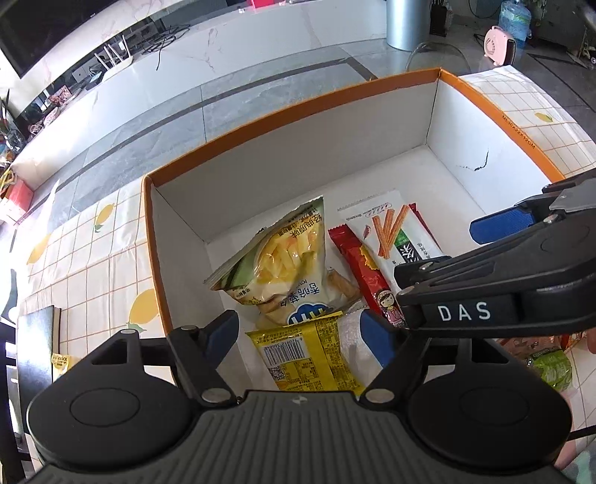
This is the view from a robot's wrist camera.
I want to know how far the surface at 459,207 is from the camera.
Answer:
about 252 millimetres
I want to know how far the surface at 252,296 is from the camera.
Answer:
about 188 millimetres
I want to know how far the surface at 276,178 is from the camera.
Answer:
about 248 millimetres
I want to know how far the surface at 130,167 is from the camera.
Answer:
about 1017 millimetres
I want to know how far the surface at 209,91 is from the camera.
Answer:
about 1162 millimetres
I want to know how far the surface at 230,447 is from the camera.
Answer:
about 45 millimetres
